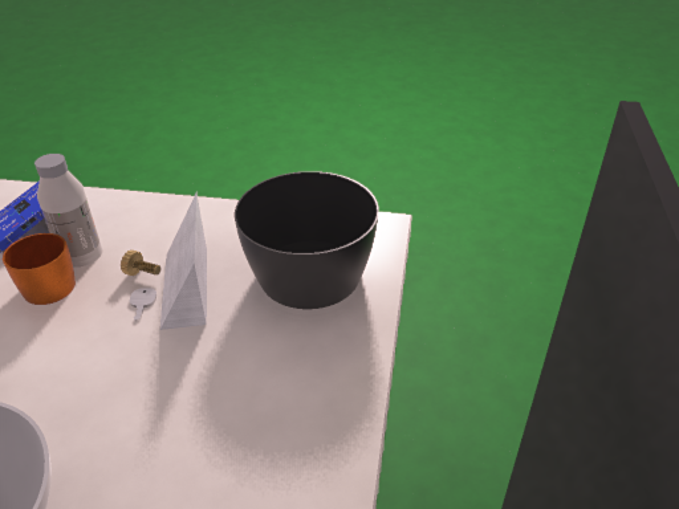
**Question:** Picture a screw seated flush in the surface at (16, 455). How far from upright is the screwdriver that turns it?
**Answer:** 59°.

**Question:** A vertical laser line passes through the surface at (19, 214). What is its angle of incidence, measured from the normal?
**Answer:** 18°.

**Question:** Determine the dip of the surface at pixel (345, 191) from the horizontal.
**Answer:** 84°.

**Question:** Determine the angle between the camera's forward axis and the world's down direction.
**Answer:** 51°.

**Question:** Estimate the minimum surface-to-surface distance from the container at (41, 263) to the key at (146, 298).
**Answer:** 2.7 inches.

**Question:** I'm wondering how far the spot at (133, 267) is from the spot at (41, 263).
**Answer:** 4.1 inches.

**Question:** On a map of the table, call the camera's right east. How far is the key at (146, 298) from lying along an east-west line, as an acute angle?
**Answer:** 88°.

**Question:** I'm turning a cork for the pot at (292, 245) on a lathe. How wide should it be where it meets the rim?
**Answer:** 5.8 inches.

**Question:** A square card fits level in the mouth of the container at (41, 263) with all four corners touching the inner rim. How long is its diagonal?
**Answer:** 2.4 inches.

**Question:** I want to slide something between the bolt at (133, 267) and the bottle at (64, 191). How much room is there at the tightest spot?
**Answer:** 2.0 inches.

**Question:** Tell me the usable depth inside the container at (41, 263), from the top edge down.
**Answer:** 1.9 inches.

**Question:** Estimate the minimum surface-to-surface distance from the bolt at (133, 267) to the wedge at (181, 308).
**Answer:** 0.3 inches.

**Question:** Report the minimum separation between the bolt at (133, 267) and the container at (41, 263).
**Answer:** 2.0 inches.

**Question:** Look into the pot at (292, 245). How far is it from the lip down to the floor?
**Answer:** 3.4 inches.

